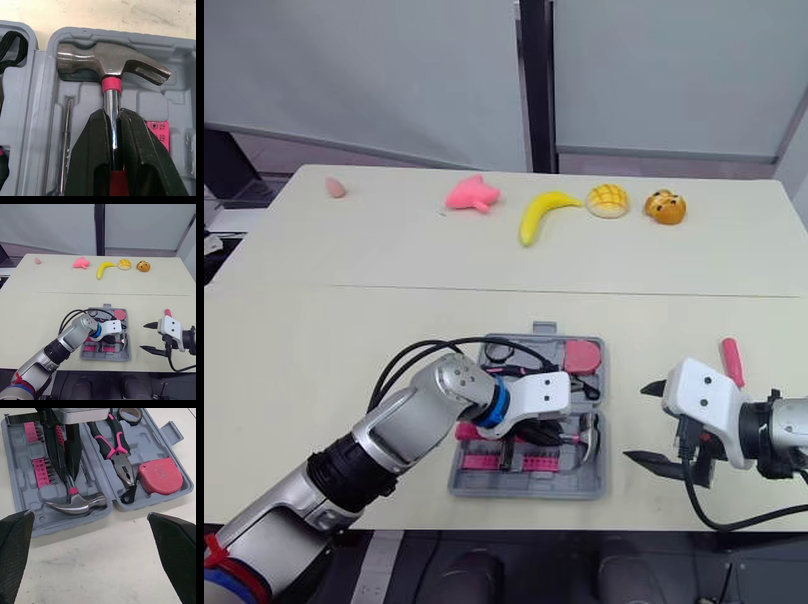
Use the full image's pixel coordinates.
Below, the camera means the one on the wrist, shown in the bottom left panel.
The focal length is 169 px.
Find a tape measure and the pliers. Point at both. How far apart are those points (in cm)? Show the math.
Tape measure: at (160, 475), depth ≈ 23.8 cm
Pliers: at (121, 464), depth ≈ 24.7 cm
Gap across the image ≈ 5.7 cm
Depth gap = 24.7 - 23.8 = 0.9 cm
Distance = sqrt(gap across the image^2 + depth gap^2) = sqrt(5.7^2 + 0.9^2) = 5.8 cm
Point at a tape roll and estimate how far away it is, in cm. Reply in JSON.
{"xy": [130, 413], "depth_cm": 29.6}
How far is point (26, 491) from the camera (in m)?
0.224
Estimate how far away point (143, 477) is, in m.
0.239
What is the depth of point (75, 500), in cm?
21.1
